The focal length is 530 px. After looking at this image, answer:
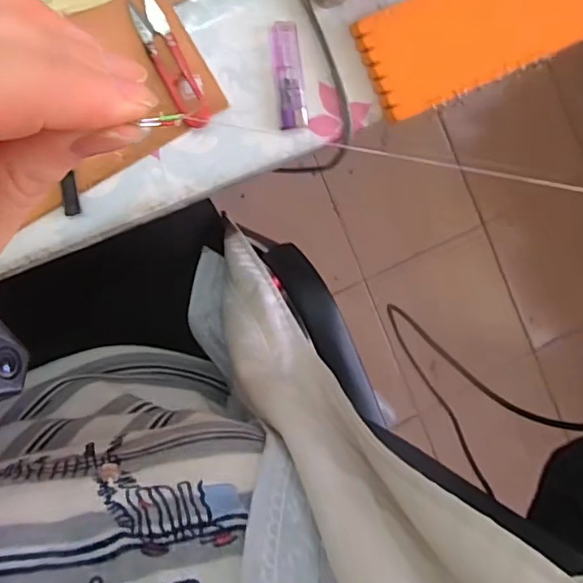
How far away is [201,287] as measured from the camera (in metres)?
0.47

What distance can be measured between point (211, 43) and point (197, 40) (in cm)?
1.0

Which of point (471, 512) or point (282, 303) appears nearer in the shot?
point (471, 512)

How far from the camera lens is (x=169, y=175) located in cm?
35.5

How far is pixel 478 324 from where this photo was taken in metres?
1.34

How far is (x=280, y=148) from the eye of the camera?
1.251 ft

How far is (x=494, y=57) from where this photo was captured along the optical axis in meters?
0.41

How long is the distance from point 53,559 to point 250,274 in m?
0.25

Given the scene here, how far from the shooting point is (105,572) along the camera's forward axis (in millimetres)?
224

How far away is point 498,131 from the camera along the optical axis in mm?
1371

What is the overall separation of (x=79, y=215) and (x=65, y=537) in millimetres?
192

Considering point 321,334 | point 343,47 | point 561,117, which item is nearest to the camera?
point 343,47

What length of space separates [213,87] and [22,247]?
17.2cm

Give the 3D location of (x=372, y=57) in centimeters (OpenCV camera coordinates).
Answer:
(5.8, -17.2, 38.1)

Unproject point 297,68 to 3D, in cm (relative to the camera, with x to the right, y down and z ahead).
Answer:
(0.4, -16.1, 36.8)

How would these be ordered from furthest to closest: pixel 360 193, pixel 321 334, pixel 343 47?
pixel 360 193 > pixel 321 334 > pixel 343 47

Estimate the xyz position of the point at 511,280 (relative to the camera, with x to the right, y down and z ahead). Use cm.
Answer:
(46.0, -4.2, 128.1)

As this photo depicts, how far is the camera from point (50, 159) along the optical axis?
9.7 centimetres

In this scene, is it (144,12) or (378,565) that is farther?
(144,12)

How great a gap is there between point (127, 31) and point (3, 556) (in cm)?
30.1

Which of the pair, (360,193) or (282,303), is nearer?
(282,303)

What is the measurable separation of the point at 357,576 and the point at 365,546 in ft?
0.04

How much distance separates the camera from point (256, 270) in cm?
43.8
